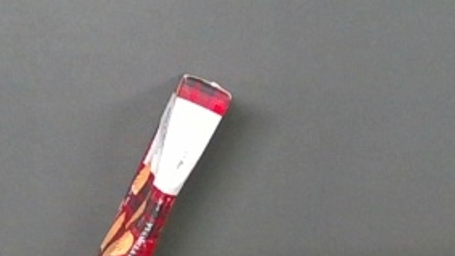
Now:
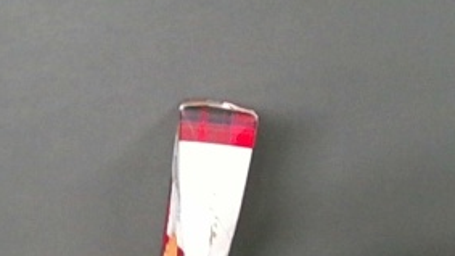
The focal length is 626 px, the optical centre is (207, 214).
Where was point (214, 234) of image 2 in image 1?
[182, 162]
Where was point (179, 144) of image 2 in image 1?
[175, 99]
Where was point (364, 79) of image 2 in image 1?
[309, 100]
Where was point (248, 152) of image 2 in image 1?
[219, 117]
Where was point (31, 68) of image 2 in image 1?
[84, 18]
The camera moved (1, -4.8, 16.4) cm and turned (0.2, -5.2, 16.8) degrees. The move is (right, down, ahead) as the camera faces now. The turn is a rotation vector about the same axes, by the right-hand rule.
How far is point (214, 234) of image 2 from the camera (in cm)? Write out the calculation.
Same point in image 1: (182, 162)
Lens distortion: small
Corrected for the turn = (182, 162) rotated by (-0.2, 5.2, -16.8) degrees = (224, 165)
Disparity in y = 165 - 234 = -69 px
Pixels from centre = 165 - 214 = -49 px
Depth = (focal length * move down - pixels from centre * move ahead) / disparity = (626 * (-4.8) - (-49) * 16.4) / (-69) = (-3004.8 - (-803.6)) / (-69) = -2201.2 / (-69) = 31.9 cm
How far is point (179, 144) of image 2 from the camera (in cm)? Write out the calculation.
Same point in image 1: (175, 99)
Lens distortion: small
Corrected for the turn = (175, 99) rotated by (-0.2, 5.2, -16.8) degrees = (200, 107)
Disparity in y = 107 - 144 = -37 px
Pixels from centre = 107 - 214 = -107 px
Depth = (focal length * move down - pixels from centre * move ahead) / disparity = (626 * (-4.8) - (-107) * 16.4) / (-37) = (-3004.8 - (-1754.8)) / (-37) = -1250 / (-37) = 33.8 cm
